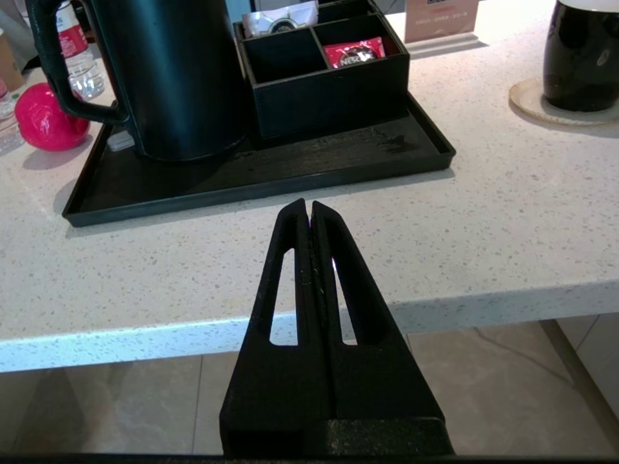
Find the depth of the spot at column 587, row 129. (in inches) From the lens, the spot at column 587, row 129 is about 16.7 inches away.
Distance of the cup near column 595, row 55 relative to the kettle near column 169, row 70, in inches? Measured in 3D, the distance from the kettle near column 169, row 70 to the cup near column 595, row 55 is 15.2 inches.
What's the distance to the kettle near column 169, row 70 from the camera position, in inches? Measured from the camera, the kettle near column 169, row 70 is 14.7 inches away.
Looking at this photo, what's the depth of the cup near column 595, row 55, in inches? Measured from the camera, the cup near column 595, row 55 is 15.8 inches away.
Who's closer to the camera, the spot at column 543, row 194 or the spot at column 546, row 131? From the camera's viewpoint, the closer of the spot at column 543, row 194 and the spot at column 546, row 131 is the spot at column 543, row 194.
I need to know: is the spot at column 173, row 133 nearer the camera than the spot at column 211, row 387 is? Yes
